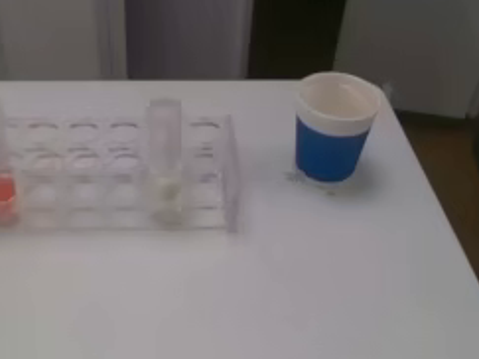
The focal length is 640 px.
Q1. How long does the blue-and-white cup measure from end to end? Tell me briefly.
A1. I'd put the blue-and-white cup at 100 millimetres.

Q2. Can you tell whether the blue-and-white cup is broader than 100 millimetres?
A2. no

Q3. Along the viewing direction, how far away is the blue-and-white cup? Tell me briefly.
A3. 598 millimetres or so.

